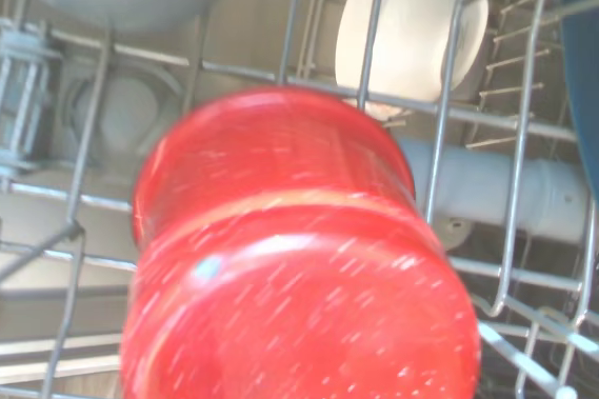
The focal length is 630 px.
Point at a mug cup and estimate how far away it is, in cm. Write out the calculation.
Pixel: (294, 284)
Edge pixels: (137, 270), (454, 270)
Apparent span = 454 - 137 = 317 px
Real span ≈ 6.5 cm
Depth = focal length * real span / apparent span = 630 * 6.5 / 317 = 12.9 cm
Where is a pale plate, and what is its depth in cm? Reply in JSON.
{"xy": [410, 32], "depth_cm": 46.5}
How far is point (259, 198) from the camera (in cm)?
12.8
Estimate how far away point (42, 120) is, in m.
0.228
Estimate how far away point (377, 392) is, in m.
0.136
